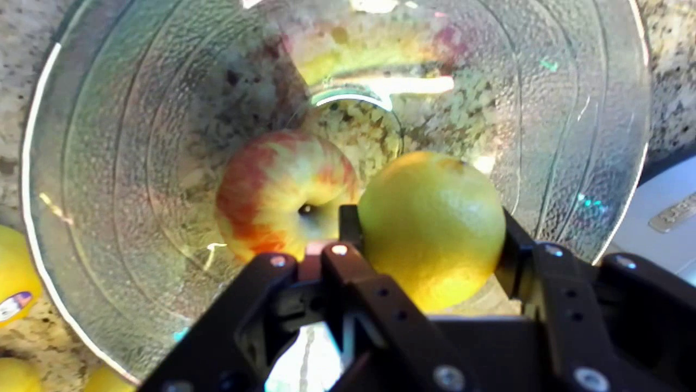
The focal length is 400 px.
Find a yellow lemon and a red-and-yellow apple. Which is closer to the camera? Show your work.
Yellow lemon: pixel (431, 214), depth ≈ 13.5 cm
Red-and-yellow apple: pixel (291, 178), depth ≈ 20.7 cm
Depths: 13.5 < 20.7
Closer: yellow lemon
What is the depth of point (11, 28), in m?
0.215
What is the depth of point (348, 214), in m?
0.154
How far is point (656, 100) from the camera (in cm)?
37.4
